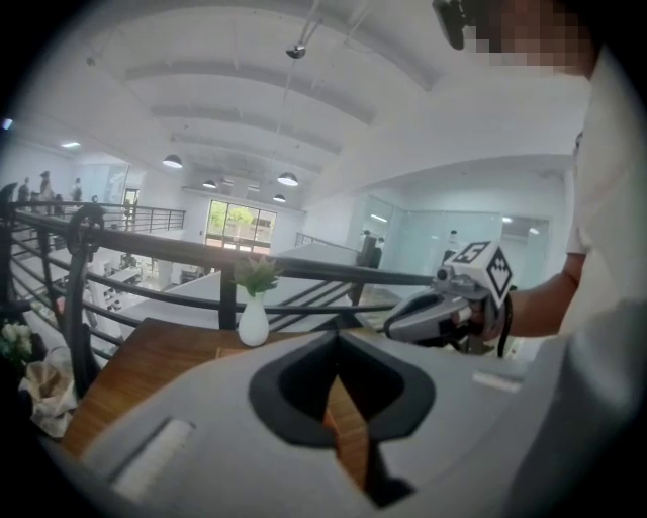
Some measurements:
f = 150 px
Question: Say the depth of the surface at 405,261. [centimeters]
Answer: Looks like 397.8 centimeters.

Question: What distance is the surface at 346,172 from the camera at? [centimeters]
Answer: That's 340.7 centimeters.

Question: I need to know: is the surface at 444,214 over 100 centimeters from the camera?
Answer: Yes

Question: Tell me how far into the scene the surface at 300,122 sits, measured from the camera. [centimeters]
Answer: Estimated at 297.6 centimeters.

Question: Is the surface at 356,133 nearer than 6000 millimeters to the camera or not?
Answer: Yes

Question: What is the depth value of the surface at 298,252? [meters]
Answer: Roughly 2.158 meters.

